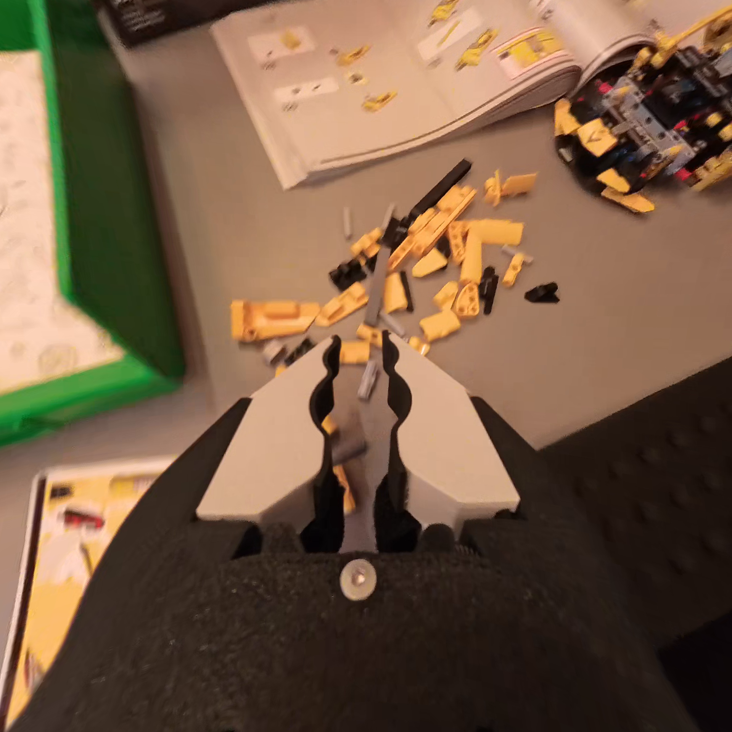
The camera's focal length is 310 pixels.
<question>distance camera the point at (x=220, y=501)</question>
<answer>approx. 6.5cm</answer>
<question>Depth to the point at (x=443, y=219), please.</question>
<answer>approx. 22.7cm</answer>
<question>Distance of the point at (x=14, y=447) from the lens?</question>
<answer>approx. 18.0cm</answer>
